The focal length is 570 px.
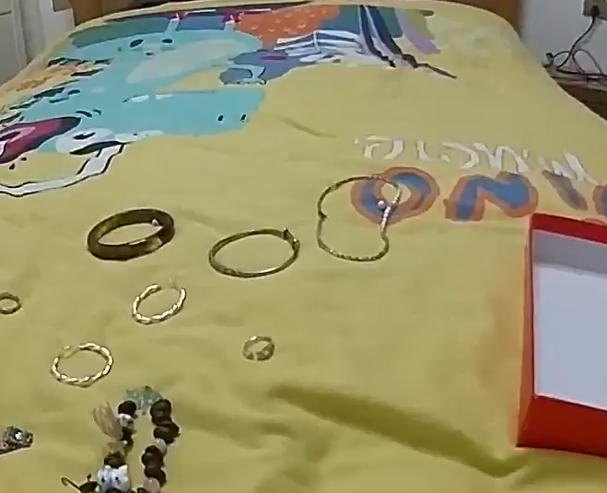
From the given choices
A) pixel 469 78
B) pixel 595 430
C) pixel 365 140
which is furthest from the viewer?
pixel 469 78

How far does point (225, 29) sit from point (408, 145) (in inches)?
39.25

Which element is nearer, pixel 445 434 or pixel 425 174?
pixel 445 434

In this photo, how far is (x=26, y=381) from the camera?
0.32 metres

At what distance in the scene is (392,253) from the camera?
0.43 meters

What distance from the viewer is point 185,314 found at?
368 mm

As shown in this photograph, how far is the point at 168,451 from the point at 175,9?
1625 millimetres

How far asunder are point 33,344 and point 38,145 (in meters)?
0.50

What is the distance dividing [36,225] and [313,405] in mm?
353

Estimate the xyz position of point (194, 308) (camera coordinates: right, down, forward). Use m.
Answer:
(-0.073, 0.040, 0.372)

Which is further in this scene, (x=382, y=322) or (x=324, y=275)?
(x=324, y=275)

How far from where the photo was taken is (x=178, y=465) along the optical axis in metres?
0.25

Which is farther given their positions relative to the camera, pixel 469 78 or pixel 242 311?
pixel 469 78

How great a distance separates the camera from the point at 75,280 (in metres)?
0.41

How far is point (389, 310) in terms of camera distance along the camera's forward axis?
0.36 m

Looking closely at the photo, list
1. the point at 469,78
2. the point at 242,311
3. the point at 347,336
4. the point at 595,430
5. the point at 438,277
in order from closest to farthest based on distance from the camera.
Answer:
the point at 595,430
the point at 347,336
the point at 242,311
the point at 438,277
the point at 469,78

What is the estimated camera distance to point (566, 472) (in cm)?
24.3

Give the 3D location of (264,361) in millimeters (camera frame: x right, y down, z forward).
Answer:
(-22, 66, 320)

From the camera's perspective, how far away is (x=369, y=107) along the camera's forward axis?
83.5cm

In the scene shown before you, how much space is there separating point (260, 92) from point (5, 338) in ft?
2.15

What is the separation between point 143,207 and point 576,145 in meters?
0.57

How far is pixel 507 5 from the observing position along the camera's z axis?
5.648 feet

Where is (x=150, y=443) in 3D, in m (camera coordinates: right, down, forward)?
(-0.079, 0.098, 0.268)
